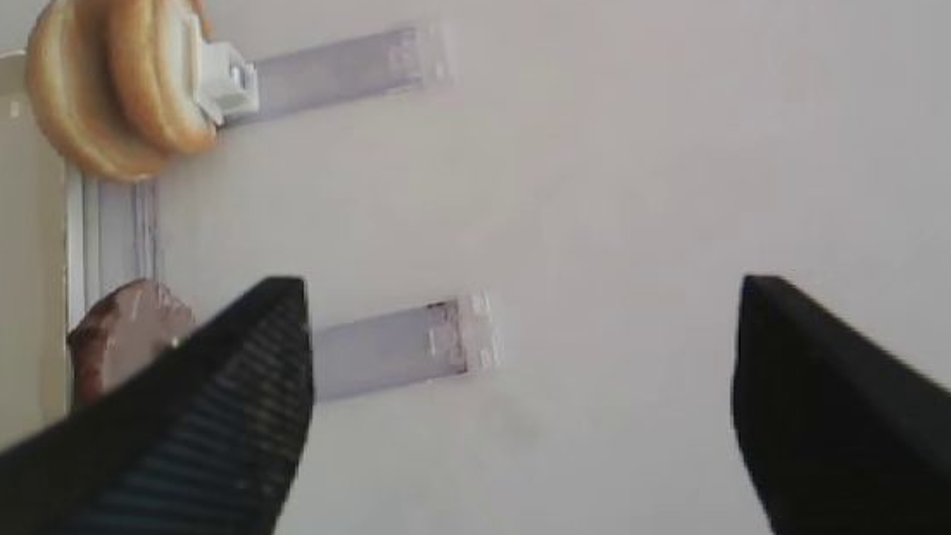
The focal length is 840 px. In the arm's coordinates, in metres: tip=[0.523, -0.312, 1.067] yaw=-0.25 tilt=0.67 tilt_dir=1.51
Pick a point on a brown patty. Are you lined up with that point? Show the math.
Brown patty: at (128, 330)
Going straight down, the gripper lands at: (609, 379)
Error right in the image ≈ -0.191 m
Error up in the image ≈ 0.018 m
Image right, in the arm's axes = (cos(yaw), sin(yaw)) = (cos(-0.25), sin(-0.25)) = (0.969, -0.247)
Image up, in the arm's axes = (-sin(yaw), cos(yaw)) = (0.247, 0.969)
Move = error right × image right + error up × image up = -0.191 × (0.969, -0.247) + 0.018 × (0.247, 0.969) = (-0.181, 0.065) m
Goal = tip + move = (0.523, -0.312) + (-0.181, 0.065) = (0.342, -0.247) m
Length of the move = √((-0.181)² + 0.065²) = 0.192 m
Lined up (within 0.02 m)? 0.192 ≥ 0.02, so no
